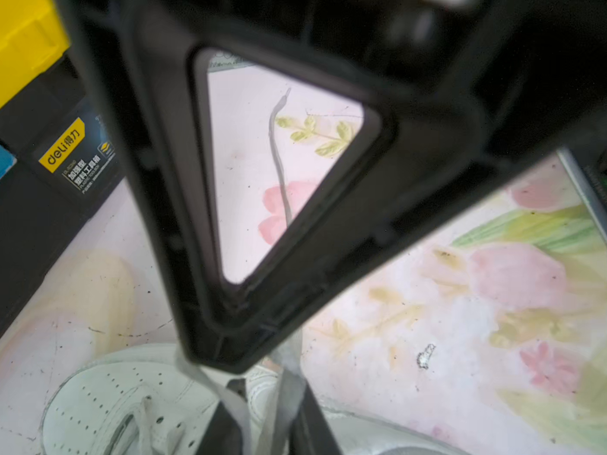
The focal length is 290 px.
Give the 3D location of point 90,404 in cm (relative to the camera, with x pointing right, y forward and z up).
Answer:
(-12.4, 15.4, -9.7)

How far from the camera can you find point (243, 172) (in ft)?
1.02

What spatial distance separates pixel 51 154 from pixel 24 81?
6.1cm

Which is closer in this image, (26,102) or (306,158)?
(26,102)

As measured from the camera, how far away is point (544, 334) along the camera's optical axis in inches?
8.40

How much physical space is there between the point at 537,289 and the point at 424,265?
0.237ft

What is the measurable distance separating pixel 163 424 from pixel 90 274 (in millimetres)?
194

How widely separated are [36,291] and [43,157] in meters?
0.13

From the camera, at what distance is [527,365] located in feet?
0.67

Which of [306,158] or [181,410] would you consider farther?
[306,158]

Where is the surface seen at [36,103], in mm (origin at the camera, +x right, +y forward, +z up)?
(-218, 212, 95)

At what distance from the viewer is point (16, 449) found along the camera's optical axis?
7.65 inches

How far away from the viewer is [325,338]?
22.1cm

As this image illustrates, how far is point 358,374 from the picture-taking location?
208mm

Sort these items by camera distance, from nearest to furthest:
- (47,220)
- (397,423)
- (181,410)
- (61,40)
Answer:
(181,410) → (397,423) → (61,40) → (47,220)

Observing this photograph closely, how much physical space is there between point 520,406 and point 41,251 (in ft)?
1.31

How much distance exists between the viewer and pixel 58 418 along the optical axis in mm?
155

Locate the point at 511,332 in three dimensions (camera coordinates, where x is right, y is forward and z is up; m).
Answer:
(0.137, 0.215, -0.066)

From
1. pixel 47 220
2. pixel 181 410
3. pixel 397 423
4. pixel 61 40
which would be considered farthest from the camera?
pixel 47 220

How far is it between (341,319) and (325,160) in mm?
153

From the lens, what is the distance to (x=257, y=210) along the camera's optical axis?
0.933 ft

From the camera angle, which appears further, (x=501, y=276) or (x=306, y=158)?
(x=306, y=158)

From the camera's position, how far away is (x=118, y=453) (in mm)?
133
